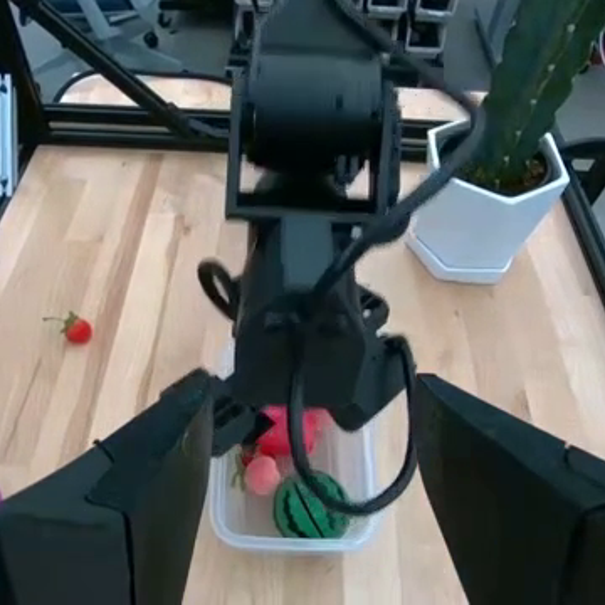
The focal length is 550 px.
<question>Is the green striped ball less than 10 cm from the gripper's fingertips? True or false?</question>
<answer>False.</answer>
